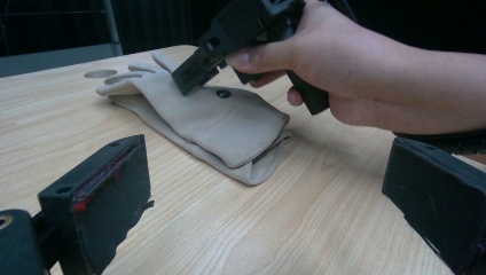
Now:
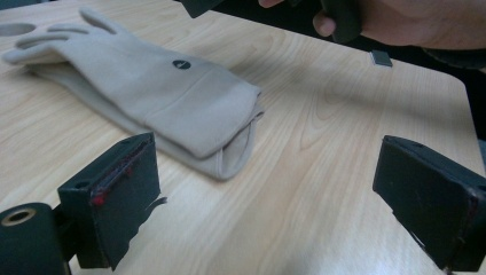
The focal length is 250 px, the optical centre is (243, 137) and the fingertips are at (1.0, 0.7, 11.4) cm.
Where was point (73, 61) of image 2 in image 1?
[144, 92]
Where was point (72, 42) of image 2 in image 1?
[144, 79]
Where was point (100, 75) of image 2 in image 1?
[161, 103]
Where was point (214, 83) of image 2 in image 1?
[249, 109]
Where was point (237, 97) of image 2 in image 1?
[267, 122]
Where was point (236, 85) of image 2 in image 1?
[267, 111]
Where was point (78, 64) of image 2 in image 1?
[147, 95]
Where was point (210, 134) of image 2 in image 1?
[241, 149]
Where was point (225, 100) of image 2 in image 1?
[256, 123]
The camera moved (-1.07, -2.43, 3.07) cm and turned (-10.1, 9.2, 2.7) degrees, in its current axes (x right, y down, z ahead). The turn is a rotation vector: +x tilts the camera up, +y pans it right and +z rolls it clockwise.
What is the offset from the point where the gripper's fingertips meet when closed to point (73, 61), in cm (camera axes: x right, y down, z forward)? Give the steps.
Match in image 1: (144, 92)
Lens distortion: small
With the camera's turn undone = (144, 92) rotated by (10.1, -9.2, -2.7) degrees = (84, 45)
Parallax in y = 45 − 61 = -16 px
Pixels from centre = 45 − 137 = -92 px
Depth = (focal length × move down − pixels from centre × move ahead) ÷ parallax = (250 × (-2.43) − (-92) × 3.07) ÷ (-16) = (-607.5 − (-282.44)) ÷ (-16) = -325.06 ÷ (-16) = 20.3 cm
Right of the camera ≈ -13.9 cm
Down from the camera ≈ -6.3 cm
Offset = (right, down, depth) − fingertips = (-13.9, -6.3, 20.3) − (1.0, 0.7, 11.4) = (-14.9, -7.0, 8.9) cm
If I closed now, would that point be between the fingertips? no
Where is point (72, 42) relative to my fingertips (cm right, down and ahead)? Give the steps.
Match in image 1: (144, 79)
Lens distortion: small
With the camera's turn undone = (144, 79) rotated by (10.1, -9.2, -2.7) degrees = (82, 29)
Parallax in y = 29 − 42 = -13 px
Pixels from centre = 29 − 137 = -108 px
Depth = (focal length × move down − pixels from centre × move ahead) ÷ parallax = (250 × (-2.43) − (-108) × 3.07) ÷ (-13) = (-607.5 − (-331.56)) ÷ (-13) = -275.94 ÷ (-13) = 21.2 cm
Right of the camera ≈ -14.6 cm
Down from the camera ≈ -8.2 cm
Offset = (right, down, depth) − fingertips = (-14.6, -8.2, 21.2) − (1.0, 0.7, 11.4) = (-15.6, -8.9, 9.8) cm
If I closed now, would that point be between the fingertips? no
